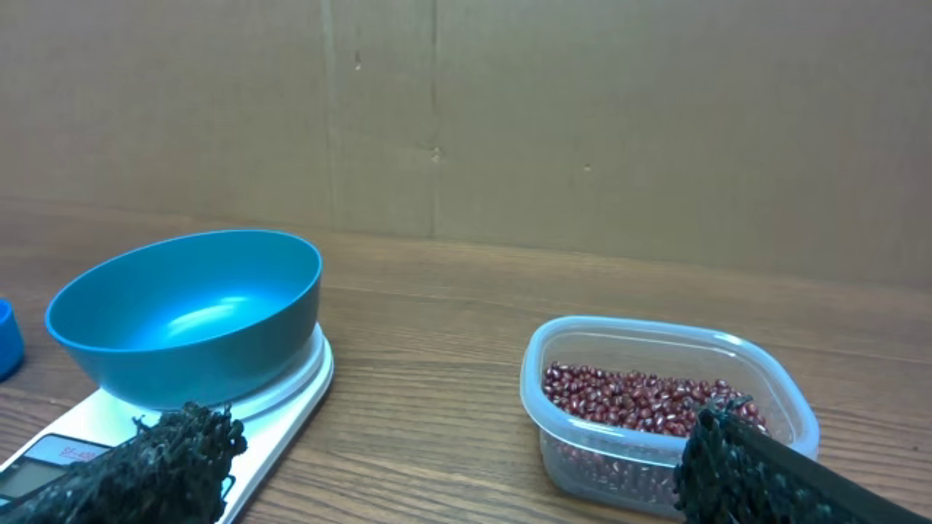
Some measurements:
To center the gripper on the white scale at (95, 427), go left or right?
Left.
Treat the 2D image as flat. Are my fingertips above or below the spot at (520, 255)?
Below.
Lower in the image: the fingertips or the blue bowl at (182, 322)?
The fingertips.
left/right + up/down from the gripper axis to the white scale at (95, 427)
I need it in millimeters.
Left 240 mm, then down 156 mm.
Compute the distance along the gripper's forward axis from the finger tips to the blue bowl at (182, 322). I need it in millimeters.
247 mm.
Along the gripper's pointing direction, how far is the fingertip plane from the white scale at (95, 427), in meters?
0.159 m.
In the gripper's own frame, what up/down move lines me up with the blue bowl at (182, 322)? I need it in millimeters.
Down 130 mm.
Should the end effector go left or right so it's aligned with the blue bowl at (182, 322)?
Left.
